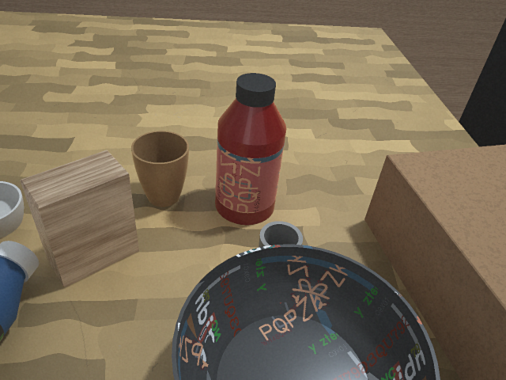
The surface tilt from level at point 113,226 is 90°.
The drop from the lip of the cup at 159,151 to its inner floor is 54 millimeters.
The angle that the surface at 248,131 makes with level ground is 59°.
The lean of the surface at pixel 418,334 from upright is 7°.
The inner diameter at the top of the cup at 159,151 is 45 millimeters.
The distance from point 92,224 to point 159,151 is 114 millimeters.
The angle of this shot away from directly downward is 49°.
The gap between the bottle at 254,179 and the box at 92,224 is 80 millimeters.
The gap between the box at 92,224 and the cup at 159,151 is 29 millimeters.
